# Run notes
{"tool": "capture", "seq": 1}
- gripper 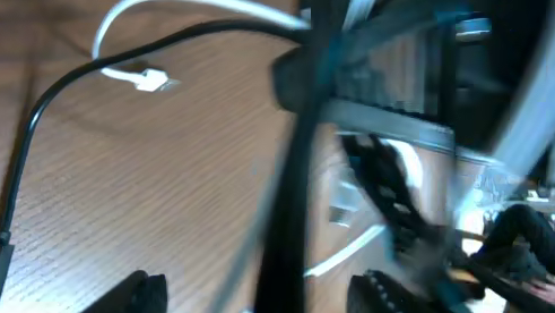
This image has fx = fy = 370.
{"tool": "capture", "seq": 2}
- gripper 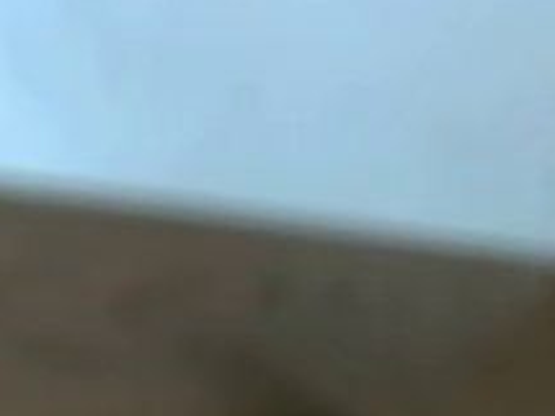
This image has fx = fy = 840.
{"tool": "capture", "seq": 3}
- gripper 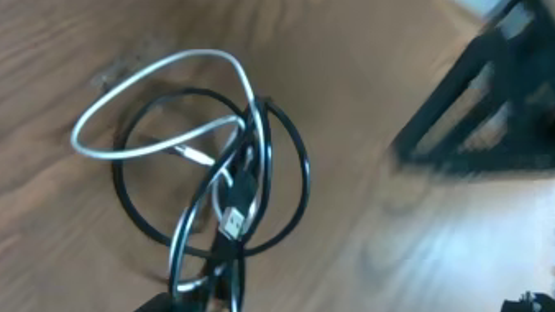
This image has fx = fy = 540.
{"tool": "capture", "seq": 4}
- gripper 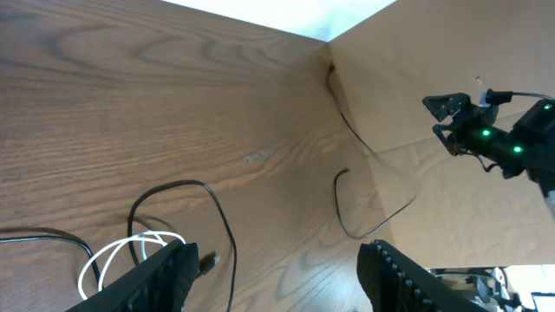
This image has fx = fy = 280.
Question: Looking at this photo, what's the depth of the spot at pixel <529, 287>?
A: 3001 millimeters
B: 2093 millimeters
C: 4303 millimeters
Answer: B

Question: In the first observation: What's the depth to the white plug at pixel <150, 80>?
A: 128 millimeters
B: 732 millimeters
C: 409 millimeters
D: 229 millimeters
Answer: D

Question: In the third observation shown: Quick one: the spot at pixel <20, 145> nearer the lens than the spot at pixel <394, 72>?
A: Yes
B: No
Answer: A

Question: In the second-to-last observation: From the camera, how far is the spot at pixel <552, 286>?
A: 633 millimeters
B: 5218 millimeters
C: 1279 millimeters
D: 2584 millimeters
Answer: A

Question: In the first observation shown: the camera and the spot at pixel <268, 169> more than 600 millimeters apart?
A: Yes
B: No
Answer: B

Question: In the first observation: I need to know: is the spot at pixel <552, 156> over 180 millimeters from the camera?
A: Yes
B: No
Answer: B

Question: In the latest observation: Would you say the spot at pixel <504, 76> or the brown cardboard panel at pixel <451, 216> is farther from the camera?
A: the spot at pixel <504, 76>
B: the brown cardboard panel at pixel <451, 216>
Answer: B

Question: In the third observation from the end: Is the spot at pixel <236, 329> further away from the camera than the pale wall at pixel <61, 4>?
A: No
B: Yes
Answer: B

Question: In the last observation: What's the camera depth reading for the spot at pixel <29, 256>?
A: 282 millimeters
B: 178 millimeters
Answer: A

